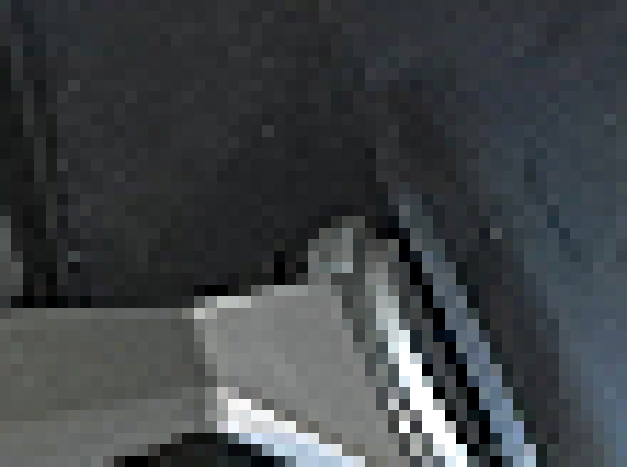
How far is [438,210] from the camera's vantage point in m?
0.41

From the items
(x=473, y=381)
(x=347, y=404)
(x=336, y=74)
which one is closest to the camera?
(x=347, y=404)

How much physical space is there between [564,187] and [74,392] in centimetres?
25.3

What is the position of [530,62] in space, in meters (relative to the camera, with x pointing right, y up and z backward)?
(0.088, 0.069, -0.410)

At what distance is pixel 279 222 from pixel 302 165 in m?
0.03

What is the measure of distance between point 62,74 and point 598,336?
0.32m

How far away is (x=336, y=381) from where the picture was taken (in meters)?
0.29

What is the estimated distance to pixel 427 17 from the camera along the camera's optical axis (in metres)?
0.43

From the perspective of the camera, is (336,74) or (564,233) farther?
(336,74)

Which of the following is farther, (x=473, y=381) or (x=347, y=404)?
(x=473, y=381)

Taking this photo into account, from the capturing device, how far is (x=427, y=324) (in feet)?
1.17

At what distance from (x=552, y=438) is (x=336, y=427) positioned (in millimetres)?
129

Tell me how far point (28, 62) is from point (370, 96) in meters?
0.22

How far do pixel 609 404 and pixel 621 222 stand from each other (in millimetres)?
70

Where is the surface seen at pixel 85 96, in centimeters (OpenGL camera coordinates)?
(-12.1, 7.2, -53.3)

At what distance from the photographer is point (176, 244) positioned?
48.4 cm

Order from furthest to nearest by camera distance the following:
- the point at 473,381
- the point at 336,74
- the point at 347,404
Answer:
1. the point at 336,74
2. the point at 473,381
3. the point at 347,404

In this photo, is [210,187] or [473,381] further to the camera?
[210,187]

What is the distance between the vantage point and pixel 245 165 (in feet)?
1.58

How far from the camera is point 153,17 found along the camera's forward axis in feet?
1.73

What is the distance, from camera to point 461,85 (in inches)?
16.49

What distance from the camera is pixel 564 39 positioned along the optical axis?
40.7 cm

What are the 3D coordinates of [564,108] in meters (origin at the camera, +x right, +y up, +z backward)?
(0.100, 0.050, -0.401)
